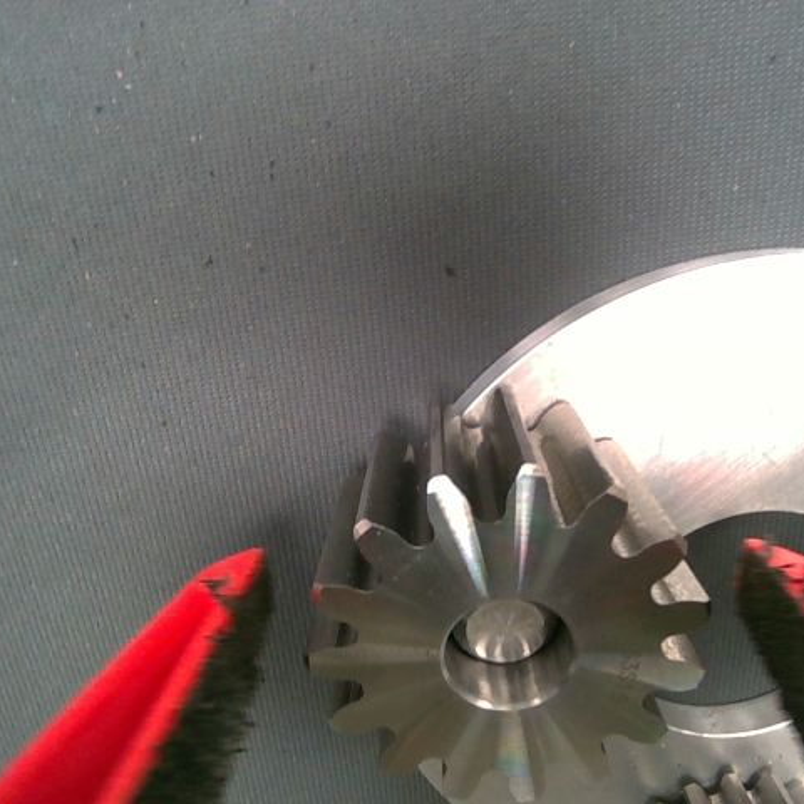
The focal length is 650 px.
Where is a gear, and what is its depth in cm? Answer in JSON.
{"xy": [516, 618], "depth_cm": 8.5}
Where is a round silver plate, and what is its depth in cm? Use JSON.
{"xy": [762, 381], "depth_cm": 10.0}
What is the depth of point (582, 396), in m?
0.10
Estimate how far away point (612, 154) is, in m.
0.10
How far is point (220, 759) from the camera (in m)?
0.08
